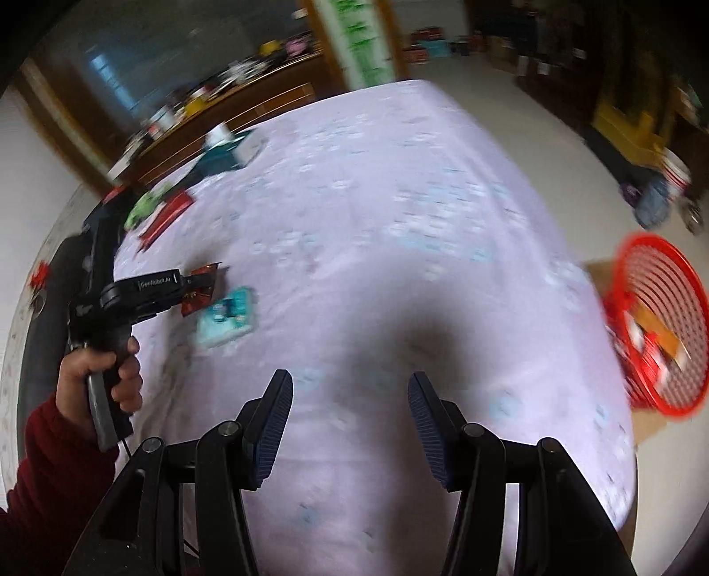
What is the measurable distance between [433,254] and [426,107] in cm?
37.3

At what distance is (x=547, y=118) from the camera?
4.525ft

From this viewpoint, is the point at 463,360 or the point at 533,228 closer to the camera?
the point at 463,360

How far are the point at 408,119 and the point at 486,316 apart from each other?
1.287 feet

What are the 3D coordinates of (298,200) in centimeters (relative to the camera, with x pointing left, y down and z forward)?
(7.4, -15.3, 36.9)

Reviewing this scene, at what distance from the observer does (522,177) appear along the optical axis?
0.273 metres

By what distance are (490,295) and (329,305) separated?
0.512 feet

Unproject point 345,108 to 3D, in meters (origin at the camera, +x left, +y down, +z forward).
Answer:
(0.008, -0.440, 0.492)

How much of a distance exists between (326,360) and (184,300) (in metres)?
0.193

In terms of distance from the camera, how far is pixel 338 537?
16.4 centimetres

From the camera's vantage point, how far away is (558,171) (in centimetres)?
113.6

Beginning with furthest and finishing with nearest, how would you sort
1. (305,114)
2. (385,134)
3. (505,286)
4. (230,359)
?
(305,114), (385,134), (230,359), (505,286)

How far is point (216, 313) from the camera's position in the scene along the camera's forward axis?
0.290 meters

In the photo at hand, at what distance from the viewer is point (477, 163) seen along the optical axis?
301mm

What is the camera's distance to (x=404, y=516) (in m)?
0.162

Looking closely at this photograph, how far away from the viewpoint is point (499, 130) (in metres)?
1.423

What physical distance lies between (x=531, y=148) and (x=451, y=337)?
187.0cm

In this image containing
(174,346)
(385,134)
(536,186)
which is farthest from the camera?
(536,186)

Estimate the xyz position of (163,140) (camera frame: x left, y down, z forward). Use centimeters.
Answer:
(82.4, -73.6, 82.8)

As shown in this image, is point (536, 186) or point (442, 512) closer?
point (442, 512)

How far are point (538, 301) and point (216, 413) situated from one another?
1.115 feet

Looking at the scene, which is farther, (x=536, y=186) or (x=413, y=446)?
(x=536, y=186)

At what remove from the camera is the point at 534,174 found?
117.5 cm
